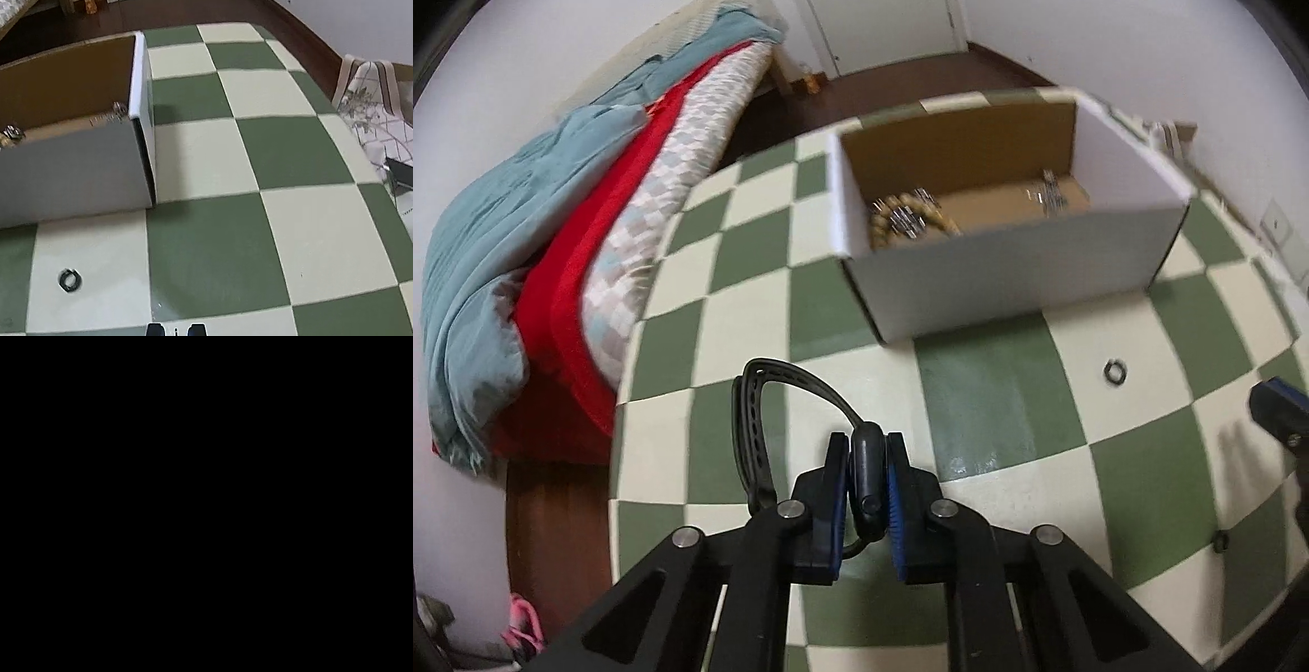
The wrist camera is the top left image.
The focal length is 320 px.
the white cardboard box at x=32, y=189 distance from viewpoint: 168 millimeters
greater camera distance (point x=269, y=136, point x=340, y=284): point x=269, y=136
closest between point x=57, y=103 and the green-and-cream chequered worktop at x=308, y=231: the green-and-cream chequered worktop at x=308, y=231
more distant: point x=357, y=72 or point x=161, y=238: point x=357, y=72
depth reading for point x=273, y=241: 182 millimeters
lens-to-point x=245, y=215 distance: 194 millimeters
